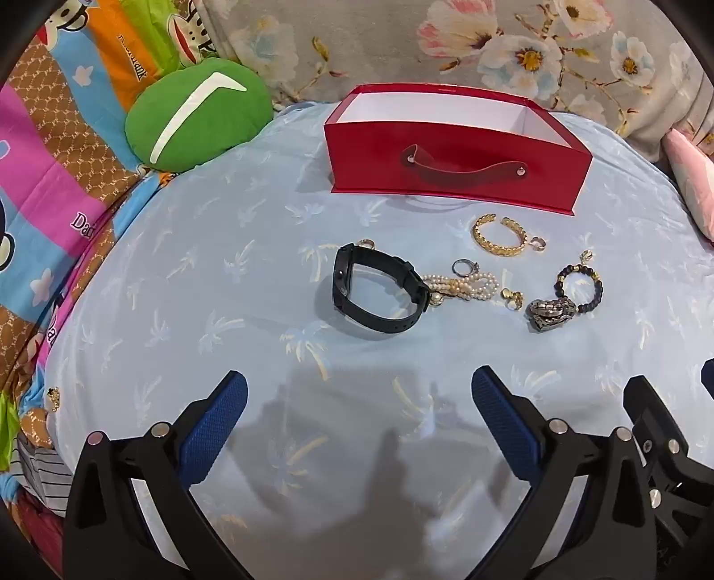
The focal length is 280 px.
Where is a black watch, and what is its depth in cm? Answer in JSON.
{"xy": [350, 254], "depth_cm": 20.9}
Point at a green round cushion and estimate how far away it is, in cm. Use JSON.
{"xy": [209, 107], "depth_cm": 44.3}
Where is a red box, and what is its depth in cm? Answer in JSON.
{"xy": [397, 138], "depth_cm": 25.9}
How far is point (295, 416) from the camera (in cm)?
17.6
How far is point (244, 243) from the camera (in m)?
0.293
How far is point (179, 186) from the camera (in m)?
0.435
